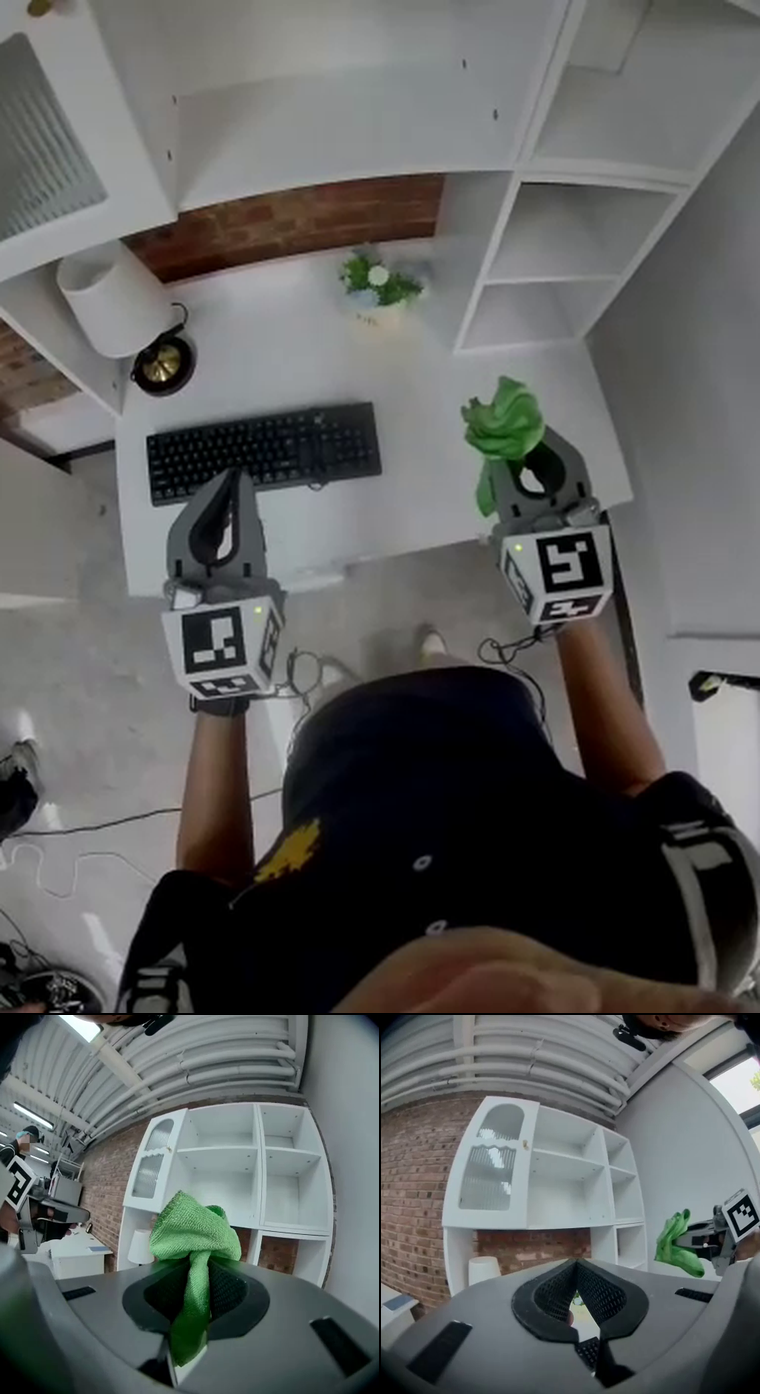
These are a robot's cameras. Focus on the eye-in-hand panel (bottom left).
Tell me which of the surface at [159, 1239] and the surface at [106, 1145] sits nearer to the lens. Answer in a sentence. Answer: Checking the surface at [159, 1239] against the surface at [106, 1145], the one with less depth is the surface at [159, 1239].
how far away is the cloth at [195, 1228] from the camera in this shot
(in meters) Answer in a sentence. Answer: In camera coordinates, the cloth at [195, 1228] has a depth of 0.088 metres.
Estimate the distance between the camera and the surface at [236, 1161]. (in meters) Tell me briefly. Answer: The surface at [236, 1161] is at a depth of 0.527 metres.
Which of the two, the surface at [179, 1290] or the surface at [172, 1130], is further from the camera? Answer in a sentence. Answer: For the surface at [179, 1290] versus the surface at [172, 1130], the deeper object is the surface at [172, 1130].
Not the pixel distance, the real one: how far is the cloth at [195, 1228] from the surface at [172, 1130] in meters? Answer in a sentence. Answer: Between the cloth at [195, 1228] and the surface at [172, 1130], the distance is 0.675 metres.
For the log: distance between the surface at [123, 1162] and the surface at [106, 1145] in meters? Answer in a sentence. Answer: The surface at [123, 1162] and the surface at [106, 1145] sit about 1.055 metres from each other.
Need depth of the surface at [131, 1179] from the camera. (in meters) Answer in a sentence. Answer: The z-distance from the camera to the surface at [131, 1179] is 0.639 metres.
